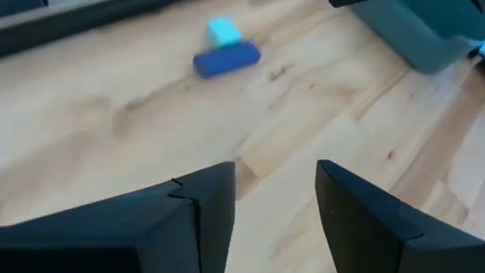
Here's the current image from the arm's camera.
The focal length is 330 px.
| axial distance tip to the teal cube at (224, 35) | 281 mm |
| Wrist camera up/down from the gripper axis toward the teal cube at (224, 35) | Up |
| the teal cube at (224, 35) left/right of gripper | Left |
